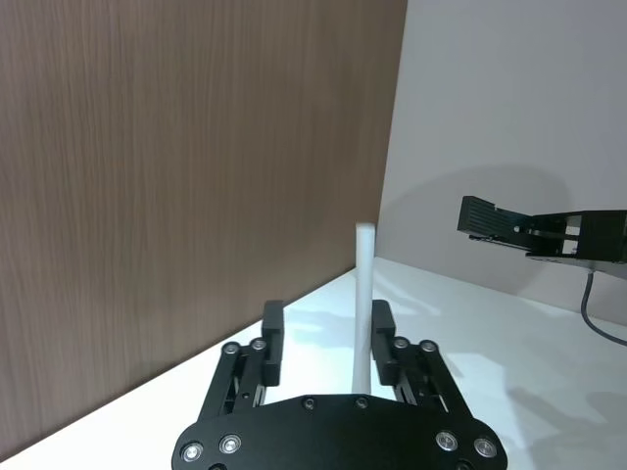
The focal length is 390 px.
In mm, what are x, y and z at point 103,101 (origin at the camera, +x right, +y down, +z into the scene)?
(-166, -107, 302)

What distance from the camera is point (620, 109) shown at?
0.59 m

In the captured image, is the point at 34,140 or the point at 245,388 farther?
the point at 34,140

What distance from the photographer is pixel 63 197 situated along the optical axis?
295 mm

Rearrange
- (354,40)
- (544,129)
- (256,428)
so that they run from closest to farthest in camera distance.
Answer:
(256,428)
(354,40)
(544,129)

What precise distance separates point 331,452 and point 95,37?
321mm

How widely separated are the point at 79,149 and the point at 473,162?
2.120 ft

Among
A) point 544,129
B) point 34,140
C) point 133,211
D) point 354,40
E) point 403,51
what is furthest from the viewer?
point 403,51

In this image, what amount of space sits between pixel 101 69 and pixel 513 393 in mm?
536

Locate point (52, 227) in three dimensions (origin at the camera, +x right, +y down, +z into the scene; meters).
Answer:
(-0.201, -0.007, 0.295)

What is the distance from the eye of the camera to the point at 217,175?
1.383 ft

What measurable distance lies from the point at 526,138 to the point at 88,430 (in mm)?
744

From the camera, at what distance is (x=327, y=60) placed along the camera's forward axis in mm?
538

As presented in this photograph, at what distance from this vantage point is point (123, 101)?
1.037 feet

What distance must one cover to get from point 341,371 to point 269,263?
17.8 cm

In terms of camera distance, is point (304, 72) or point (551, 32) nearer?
point (304, 72)

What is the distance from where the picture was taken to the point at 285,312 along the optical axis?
1.918 feet

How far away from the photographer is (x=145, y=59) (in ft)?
1.06

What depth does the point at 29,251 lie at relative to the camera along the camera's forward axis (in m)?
0.28

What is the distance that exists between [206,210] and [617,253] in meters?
0.36

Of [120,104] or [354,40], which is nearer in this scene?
[120,104]

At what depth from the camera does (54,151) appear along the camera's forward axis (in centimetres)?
28.2

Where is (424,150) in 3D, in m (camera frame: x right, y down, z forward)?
(0.222, -0.171, 0.762)
